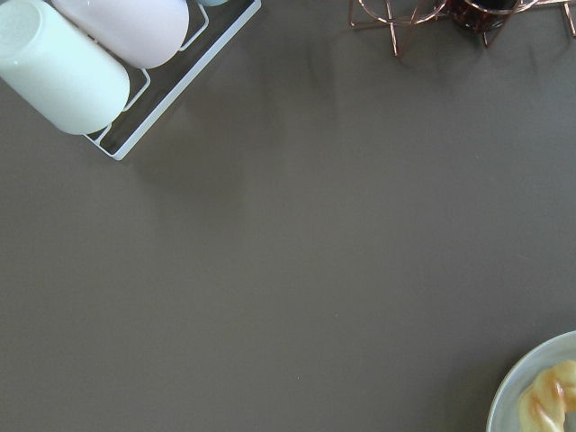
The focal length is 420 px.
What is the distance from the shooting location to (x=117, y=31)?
0.318 metres

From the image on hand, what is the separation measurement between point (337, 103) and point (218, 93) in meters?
0.121

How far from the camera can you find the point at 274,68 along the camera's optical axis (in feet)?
1.399

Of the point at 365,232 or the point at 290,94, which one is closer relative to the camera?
the point at 365,232

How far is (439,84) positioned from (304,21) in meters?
0.152

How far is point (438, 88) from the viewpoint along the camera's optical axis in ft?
1.357

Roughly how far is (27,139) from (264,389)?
1.124ft

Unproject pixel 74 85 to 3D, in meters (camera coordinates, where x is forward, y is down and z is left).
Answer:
(0.308, -0.098, 0.158)

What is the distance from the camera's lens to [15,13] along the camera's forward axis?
27.2 cm

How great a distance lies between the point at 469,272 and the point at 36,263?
410mm

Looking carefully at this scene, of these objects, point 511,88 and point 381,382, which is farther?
point 511,88

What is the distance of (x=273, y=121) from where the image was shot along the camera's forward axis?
0.417 m

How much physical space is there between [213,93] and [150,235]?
0.156 m

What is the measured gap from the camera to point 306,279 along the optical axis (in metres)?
0.389

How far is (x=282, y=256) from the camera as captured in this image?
0.394 meters

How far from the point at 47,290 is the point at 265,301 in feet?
0.690

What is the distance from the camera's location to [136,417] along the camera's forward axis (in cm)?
37.6

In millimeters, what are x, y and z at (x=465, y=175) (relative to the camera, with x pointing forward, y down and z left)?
(398, -40, -168)

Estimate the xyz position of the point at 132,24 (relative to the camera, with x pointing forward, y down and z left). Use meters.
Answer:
(0.316, -0.147, 0.118)

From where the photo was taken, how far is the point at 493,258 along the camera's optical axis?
38.3 centimetres
